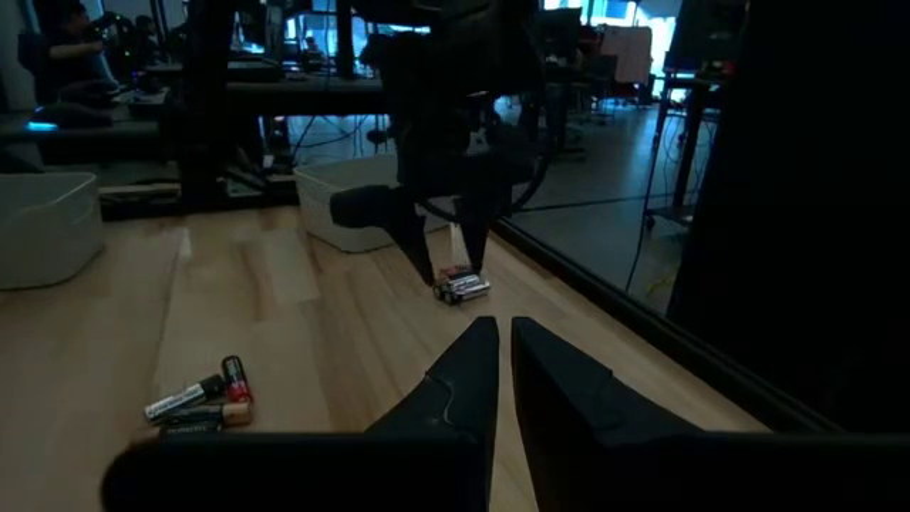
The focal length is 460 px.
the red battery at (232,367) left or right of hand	Left
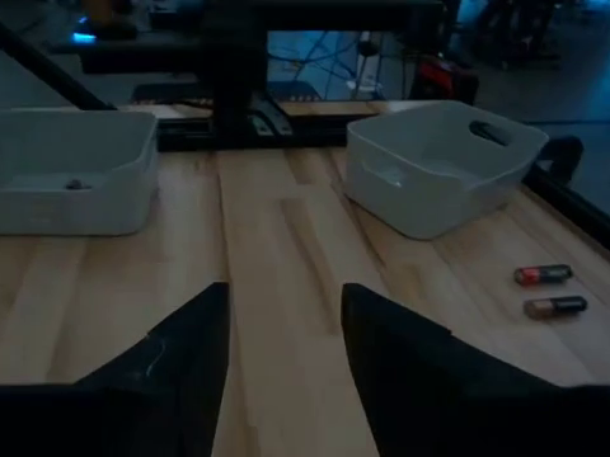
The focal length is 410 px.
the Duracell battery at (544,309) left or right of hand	Right
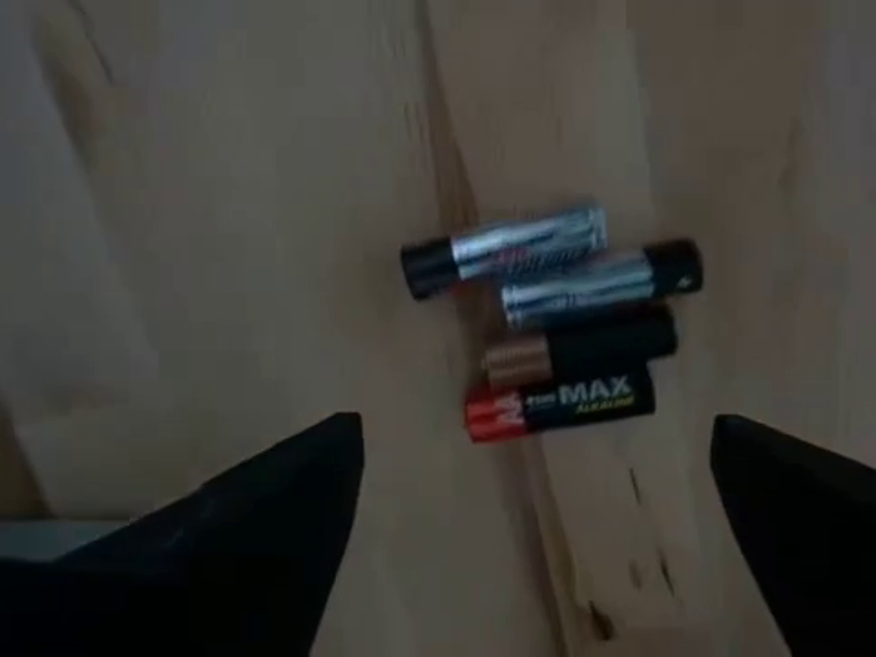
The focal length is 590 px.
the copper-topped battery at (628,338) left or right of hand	Right
